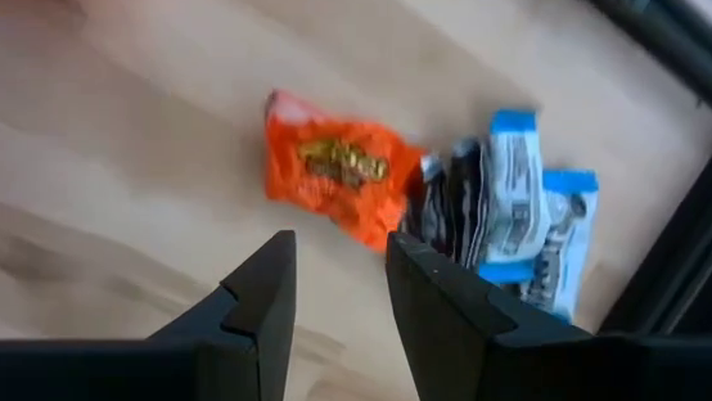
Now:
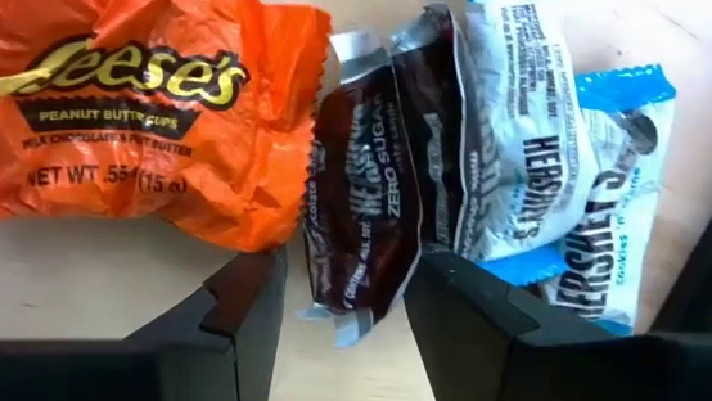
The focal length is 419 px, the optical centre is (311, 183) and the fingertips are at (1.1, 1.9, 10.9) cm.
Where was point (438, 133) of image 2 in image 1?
[469, 192]
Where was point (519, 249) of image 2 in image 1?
[506, 259]
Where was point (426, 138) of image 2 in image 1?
[462, 195]
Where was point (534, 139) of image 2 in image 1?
[517, 203]
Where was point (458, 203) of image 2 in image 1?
[474, 227]
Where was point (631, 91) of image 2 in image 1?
[575, 183]
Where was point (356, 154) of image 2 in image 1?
[426, 207]
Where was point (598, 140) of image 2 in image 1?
[553, 207]
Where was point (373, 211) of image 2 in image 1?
[432, 234]
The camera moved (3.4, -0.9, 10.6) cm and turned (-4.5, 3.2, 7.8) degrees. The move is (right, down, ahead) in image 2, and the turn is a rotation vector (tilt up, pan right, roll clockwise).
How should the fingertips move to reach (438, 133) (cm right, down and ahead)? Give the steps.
In image 1: (469, 192)
Lens distortion: small
Corrected for the turn = (469, 192) rotated by (4.5, -3.2, -7.8) degrees = (441, 140)
Parallax in y = 140 - 133 = 7 px, too small to triangulate
Estimated depth ≈ 8.9 cm
Right of the camera = (x - centre x) · depth / focal length = (438 - 311) · 8.9 / 419 = 2.7 cm
Down from the camera = (y - centre y) · depth / focal length = (133 - 183) · 8.9 / 419 = -1.1 cm
Offset = (right, down, depth) - fingertips = (2.7, -1.1, 8.9) - (1.1, 1.9, 10.9) = (1.6, -3.0, -2.0) cm
Between the fingers? no
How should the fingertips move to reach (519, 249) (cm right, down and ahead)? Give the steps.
In image 1: (506, 259)
Lens distortion: small
Corrected for the turn = (506, 259) rotated by (4.5, -3.2, -7.8) degrees = (483, 199)
Parallax in y = 199 - 249 = -50 px
Pixels from centre = 199 - 183 = 16 px
Depth = (focal length · move down - pixels from centre · move ahead) / parallax = (419 · (-0.9) - 16 · 10.6) / (-50) = (-377.1 - 169.6) / (-50) = -546.7 / (-50) = 10.9 cm
Right of the camera = (x - centre x) · depth / focal length = (519 - 311) · 10.9 / 419 = 5.4 cm
Down from the camera = (y - centre y) · depth / focal length = (249 - 183) · 10.9 / 419 = 1.7 cm
Offset = (right, down, depth) - fingertips = (5.4, 1.7, 10.9) - (1.1, 1.9, 10.9) = (4.3, -0.2, 0.0) cm
Between the fingers? maybe
